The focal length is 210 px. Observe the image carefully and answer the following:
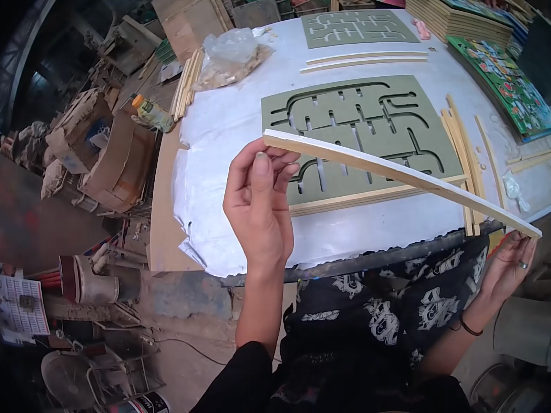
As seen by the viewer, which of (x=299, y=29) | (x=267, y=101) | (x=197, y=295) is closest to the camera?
(x=267, y=101)

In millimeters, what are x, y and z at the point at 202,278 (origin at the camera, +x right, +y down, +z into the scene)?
(-433, 419, 1140)

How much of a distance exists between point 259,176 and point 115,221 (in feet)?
6.355

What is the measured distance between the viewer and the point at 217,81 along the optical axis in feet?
1.837

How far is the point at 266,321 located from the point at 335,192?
245 mm

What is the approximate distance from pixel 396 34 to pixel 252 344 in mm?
944

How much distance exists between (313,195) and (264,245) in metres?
0.191

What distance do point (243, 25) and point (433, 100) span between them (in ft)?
5.879

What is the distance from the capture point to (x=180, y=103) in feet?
1.945

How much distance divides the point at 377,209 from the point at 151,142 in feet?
4.278

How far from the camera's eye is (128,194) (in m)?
0.980

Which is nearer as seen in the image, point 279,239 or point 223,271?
point 279,239

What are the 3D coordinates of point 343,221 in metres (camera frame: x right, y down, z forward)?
(0.126, 0.029, 0.379)

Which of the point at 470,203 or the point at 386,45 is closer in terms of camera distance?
the point at 470,203

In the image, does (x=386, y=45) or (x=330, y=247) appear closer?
(x=330, y=247)

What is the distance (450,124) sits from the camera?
33.6cm

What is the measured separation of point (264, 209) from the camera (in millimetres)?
204

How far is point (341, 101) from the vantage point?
421 mm

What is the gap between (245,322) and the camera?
299 millimetres

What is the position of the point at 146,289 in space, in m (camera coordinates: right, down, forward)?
(-0.939, 0.595, 1.234)

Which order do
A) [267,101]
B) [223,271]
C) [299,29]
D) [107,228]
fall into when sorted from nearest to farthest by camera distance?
[223,271]
[267,101]
[299,29]
[107,228]

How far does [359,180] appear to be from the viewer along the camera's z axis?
0.361 metres

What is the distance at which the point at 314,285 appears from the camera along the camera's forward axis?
458 mm
